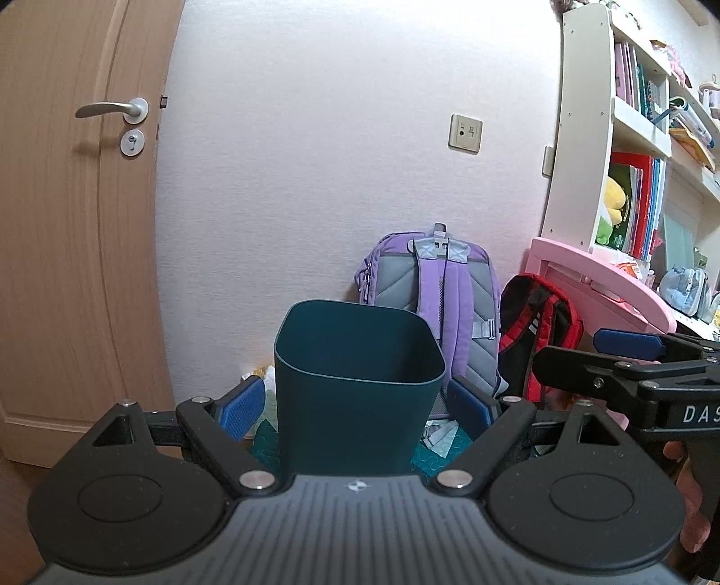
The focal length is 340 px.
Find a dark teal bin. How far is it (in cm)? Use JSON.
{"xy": [355, 386], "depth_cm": 36.6}
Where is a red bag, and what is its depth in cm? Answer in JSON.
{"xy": [535, 328], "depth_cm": 74.8}
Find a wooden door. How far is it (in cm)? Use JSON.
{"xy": [77, 225], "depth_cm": 49.8}
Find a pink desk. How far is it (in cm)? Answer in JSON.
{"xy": [598, 279], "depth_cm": 58.7}
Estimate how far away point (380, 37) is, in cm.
60.8
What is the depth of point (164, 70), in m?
0.460
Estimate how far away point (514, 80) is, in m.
0.678
